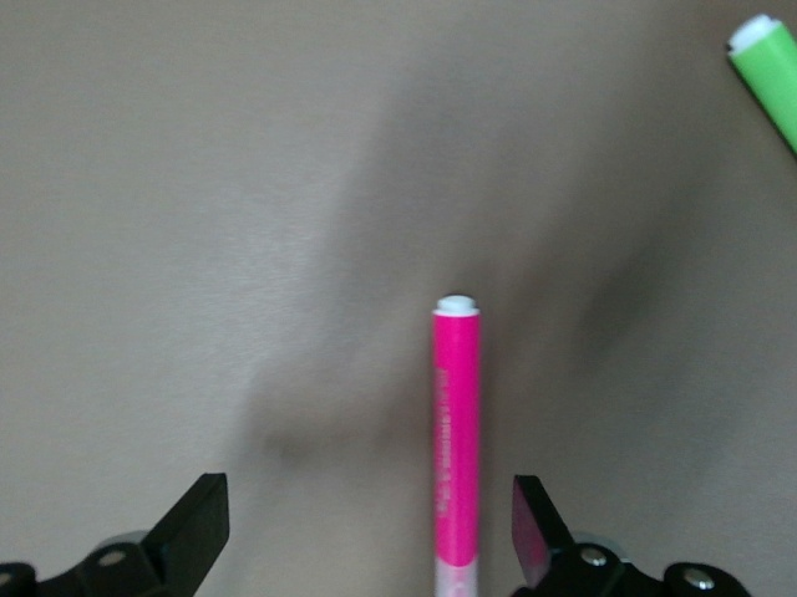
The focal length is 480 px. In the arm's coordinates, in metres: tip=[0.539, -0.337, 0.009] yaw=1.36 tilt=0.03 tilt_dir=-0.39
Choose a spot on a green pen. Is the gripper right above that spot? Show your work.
Green pen: pixel (762, 52)
Spot straight below the gripper: (375, 465)
Offset right in the picture ≈ 0.129 m
Offset up in the picture ≈ 0.141 m
Picture right, in the arm's axes = (cos(yaw), sin(yaw)) = (cos(1.36), sin(1.36)) = (0.209, 0.978)
Picture up, in the arm's axes = (-sin(yaw), cos(yaw)) = (-0.978, 0.209)
Move = offset right · picture right + offset up · picture up = 0.129 · (0.209, 0.978) + 0.141 · (-0.978, 0.209) = (-0.111, 0.156) m
Target = tip + move = (0.539, -0.337) + (-0.111, 0.156) = (0.428, -0.181) m
Distance to move = √((-0.111)² + 0.156²) = 0.191 m
Lined up (within 0.02 m)? 0.191 ≥ 0.02, so no
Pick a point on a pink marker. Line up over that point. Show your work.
Pink marker: pixel (455, 314)
Spot straight below the gripper: (375, 465)
Offset right in the picture ≈ 0.029 m
Offset up in the picture ≈ 0.058 m
Picture right, in the arm's axes = (cos(yaw), sin(yaw)) = (cos(1.36), sin(1.36)) = (0.209, 0.978)
Picture up, in the arm's axes = (-sin(yaw), cos(yaw)) = (-0.978, 0.209)
Move = offset right · picture right + offset up · picture up = 0.029 · (0.209, 0.978) + 0.058 · (-0.978, 0.209) = (-0.051, 0.040) m
Target = tip + move = (0.539, -0.337) + (-0.051, 0.040) = (0.488, -0.297) m
Distance to move = √((-0.051)² + 0.040²) = 0.065 m
Lined up before the move (within 0.02 m)? 0.065 ≥ 0.02, so no
